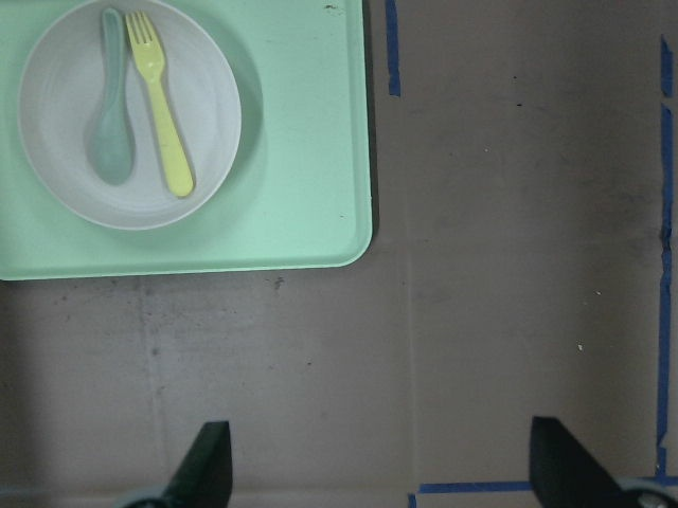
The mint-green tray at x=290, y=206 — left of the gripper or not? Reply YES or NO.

YES

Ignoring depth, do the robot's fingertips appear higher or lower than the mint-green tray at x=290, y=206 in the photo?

lower

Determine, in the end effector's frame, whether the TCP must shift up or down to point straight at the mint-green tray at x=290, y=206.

up

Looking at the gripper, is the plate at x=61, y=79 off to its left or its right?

left

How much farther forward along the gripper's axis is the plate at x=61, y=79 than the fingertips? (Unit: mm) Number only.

294

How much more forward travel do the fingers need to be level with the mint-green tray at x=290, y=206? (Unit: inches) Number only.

11.6

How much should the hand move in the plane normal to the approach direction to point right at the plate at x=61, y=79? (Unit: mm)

263 to the left and 185 up

